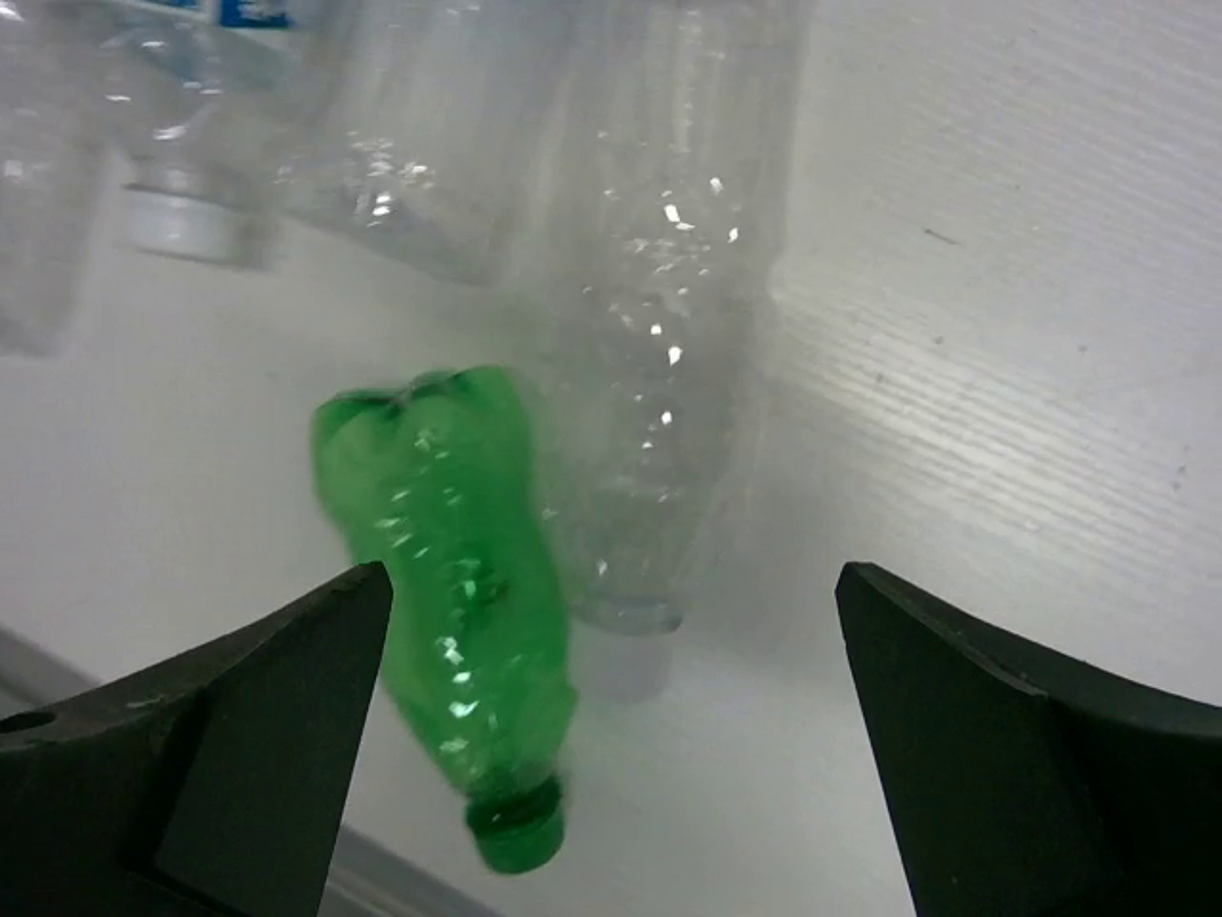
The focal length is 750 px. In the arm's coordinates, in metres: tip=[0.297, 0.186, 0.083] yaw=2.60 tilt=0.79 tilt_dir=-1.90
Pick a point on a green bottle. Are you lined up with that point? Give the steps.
Green bottle: at (422, 467)
Spot straight below the gripper: (675, 512)
Error right in the picture: about -0.063 m
Error up in the picture: about 0.019 m
Picture right, in the arm's axes = (cos(yaw), sin(yaw)) = (cos(2.60), sin(2.60)) = (-0.857, 0.516)
Picture up, in the arm's axes = (-sin(yaw), cos(yaw)) = (-0.516, -0.857)
Move = error right * picture right + error up * picture up = -0.063 * (-0.857, 0.516) + 0.019 * (-0.516, -0.857) = (0.044, -0.049) m
Target = tip + move = (0.297, 0.186) + (0.044, -0.049) = (0.341, 0.137) m
Distance to move = sqrt(0.044^2 + (-0.049)^2) = 0.066 m
Lined up (within 0.02 m)? 0.066 >= 0.02, so no
